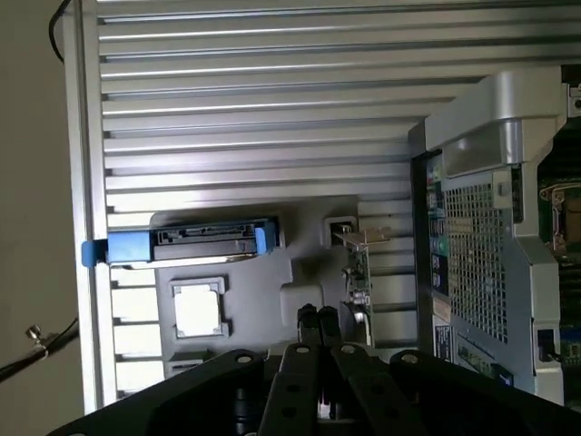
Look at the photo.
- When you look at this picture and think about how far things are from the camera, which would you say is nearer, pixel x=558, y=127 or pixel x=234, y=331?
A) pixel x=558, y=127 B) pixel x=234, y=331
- A) pixel x=558, y=127
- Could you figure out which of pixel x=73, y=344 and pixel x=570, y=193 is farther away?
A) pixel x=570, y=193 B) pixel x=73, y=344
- B) pixel x=73, y=344
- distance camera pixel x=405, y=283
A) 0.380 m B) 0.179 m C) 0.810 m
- A) 0.380 m
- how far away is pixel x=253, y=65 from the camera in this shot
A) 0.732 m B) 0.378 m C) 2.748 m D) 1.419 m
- B) 0.378 m
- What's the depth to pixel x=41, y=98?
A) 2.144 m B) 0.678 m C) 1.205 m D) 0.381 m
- C) 1.205 m
